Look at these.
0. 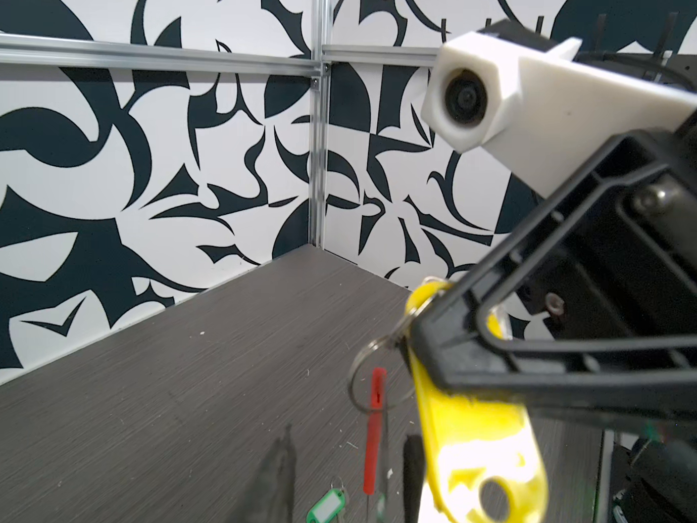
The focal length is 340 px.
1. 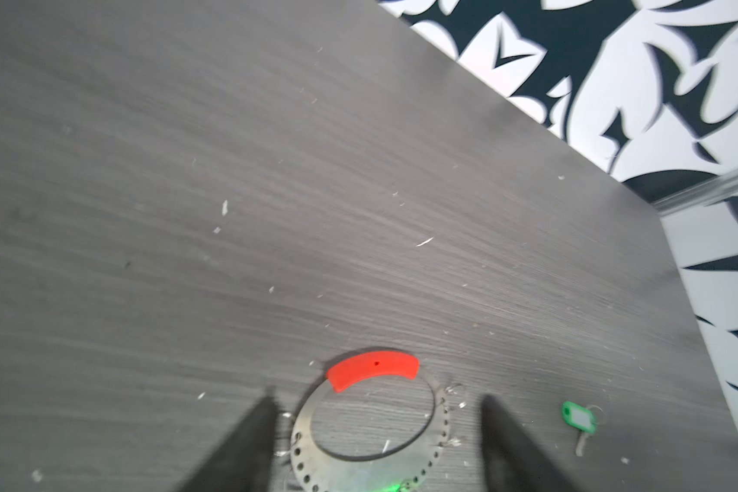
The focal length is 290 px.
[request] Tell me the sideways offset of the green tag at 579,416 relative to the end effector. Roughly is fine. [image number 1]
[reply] right 9 in
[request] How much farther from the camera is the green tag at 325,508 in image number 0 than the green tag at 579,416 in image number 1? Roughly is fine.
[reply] 2 in
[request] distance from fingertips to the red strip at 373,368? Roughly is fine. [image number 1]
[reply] about 6 in
